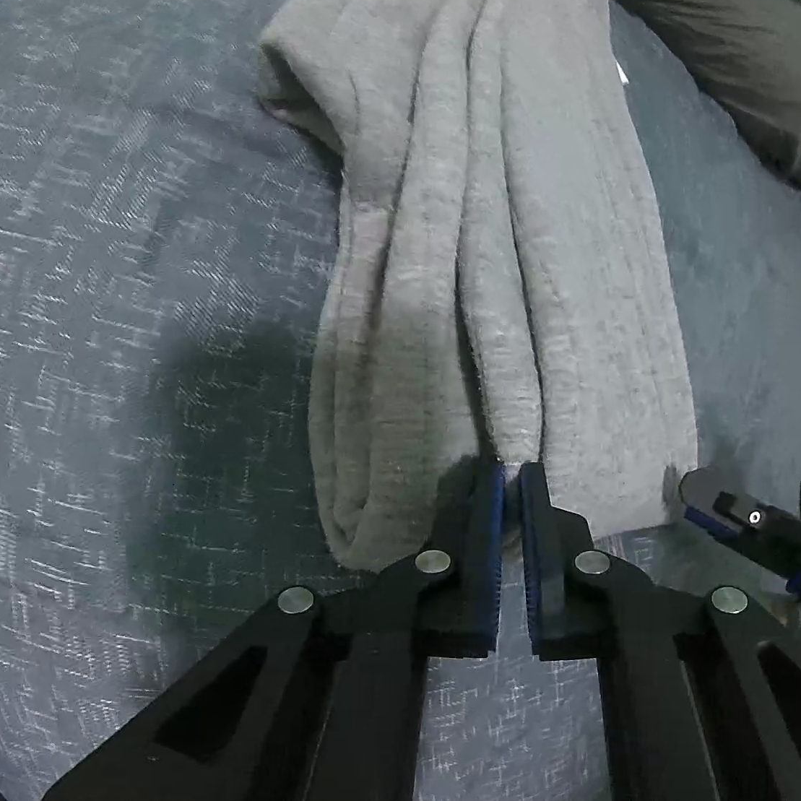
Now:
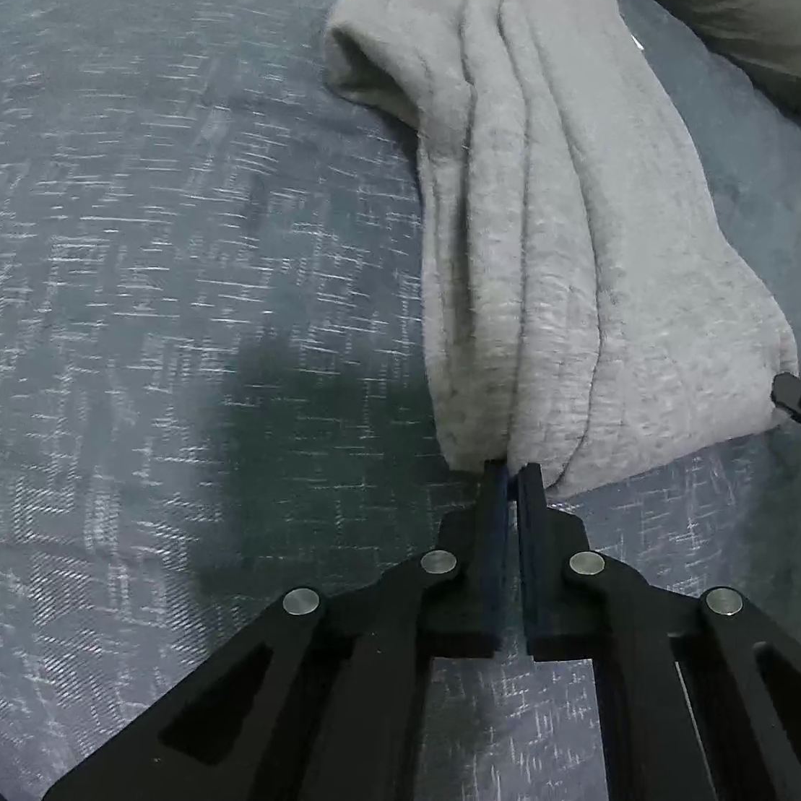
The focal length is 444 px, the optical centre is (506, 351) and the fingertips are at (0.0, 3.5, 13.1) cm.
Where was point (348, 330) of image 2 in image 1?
[235, 386]
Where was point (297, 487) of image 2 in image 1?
[177, 546]
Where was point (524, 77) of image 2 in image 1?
[476, 119]
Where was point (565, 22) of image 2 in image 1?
[542, 46]
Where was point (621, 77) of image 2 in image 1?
[593, 119]
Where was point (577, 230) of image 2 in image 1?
[505, 302]
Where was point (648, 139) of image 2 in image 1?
[607, 194]
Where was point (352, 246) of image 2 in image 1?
[250, 294]
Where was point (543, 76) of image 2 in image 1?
[500, 115]
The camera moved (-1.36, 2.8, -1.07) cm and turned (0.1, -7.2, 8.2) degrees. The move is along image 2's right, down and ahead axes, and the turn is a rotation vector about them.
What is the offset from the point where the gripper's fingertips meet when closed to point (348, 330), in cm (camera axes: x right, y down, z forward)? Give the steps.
Match in image 1: (235, 386)
Lens distortion: too large to triangulate
Depth: about 13.1 cm
Right of the camera: about -4.9 cm
Down from the camera: about -0.7 cm
Offset = (right, down, depth) - fingertips = (-4.9, -0.7, 13.1) - (0.0, 3.5, 13.1) = (-4.9, -4.2, 0.0) cm
Between the fingers? no
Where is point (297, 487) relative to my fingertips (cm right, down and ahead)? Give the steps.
Match in image 1: (177, 546)
Lens distortion: too large to triangulate
Depth: about 11.1 cm
Right of the camera: about -5.9 cm
Down from the camera: about 3.8 cm
Offset = (right, down, depth) - fingertips = (-5.9, 3.8, 11.1) - (0.0, 3.5, 13.1) = (-5.9, 0.3, -2.0) cm
Between the fingers? no
